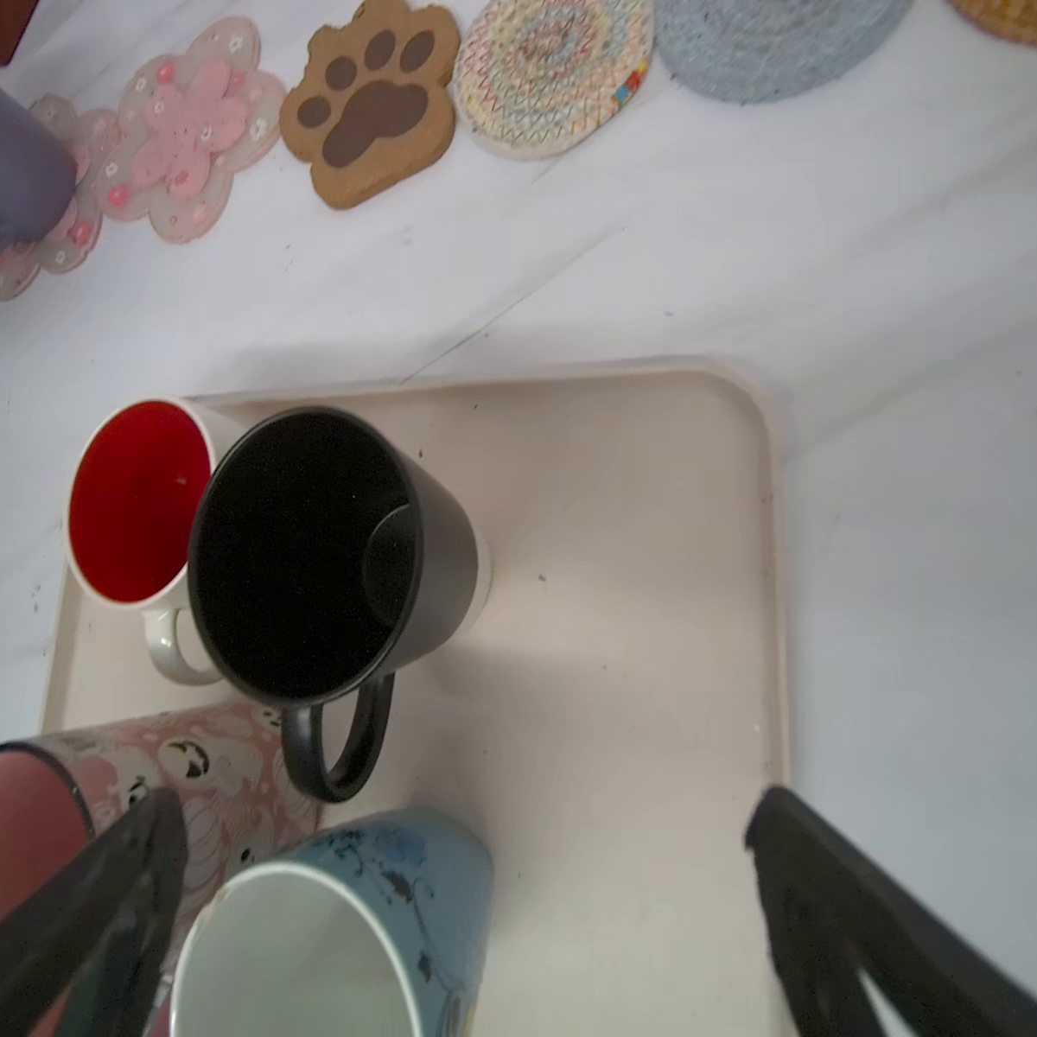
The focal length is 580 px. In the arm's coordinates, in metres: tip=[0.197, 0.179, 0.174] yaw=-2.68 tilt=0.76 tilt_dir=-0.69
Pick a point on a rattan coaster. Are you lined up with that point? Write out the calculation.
Rattan coaster: at (555, 59)
Going straight down, the gripper lands at: (594, 701)
Offset right in the image ≈ -0.002 m
Offset up in the image ≈ 0.292 m
Image right, in the arm's axes = (cos(yaw), sin(yaw)) = (cos(-2.68), sin(-2.68)) = (-0.895, -0.445)
Image up, in the arm's axes = (-sin(yaw), cos(yaw)) = (0.445, -0.895)
Move = offset right · image right + offset up · image up = -0.002 · (-0.895, -0.445) + 0.292 · (0.445, -0.895) = (0.132, -0.260) m
Goal = tip + move = (0.197, 0.179) + (0.132, -0.260) = (0.329, -0.081) m
Length of the move = √(0.132² + (-0.260)²) = 0.292 m
Lined up (within 0.02 m)? 0.292 ≥ 0.02, so no
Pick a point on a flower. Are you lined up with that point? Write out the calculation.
Flower: at (198, 124)
Going straight down, the gripper lands at: (594, 701)
Offset right in the image ≈ -0.241 m
Offset up in the image ≈ 0.339 m
Image right, in the arm's axes = (cos(yaw), sin(yaw)) = (cos(-2.68), sin(-2.68)) = (-0.895, -0.445)
Image up, in the arm's axes = (-sin(yaw), cos(yaw)) = (0.445, -0.895)
Move = offset right · image right + offset up · image up = -0.241 · (-0.895, -0.445) + 0.339 · (0.445, -0.895) = (0.367, -0.196) m
Goal = tip + move = (0.197, 0.179) + (0.367, -0.196) = (0.564, -0.017) m
Length of the move = √(0.367² + (-0.196)²) = 0.416 m
Lined up (within 0.02 m)? 0.416 ≥ 0.02, so no
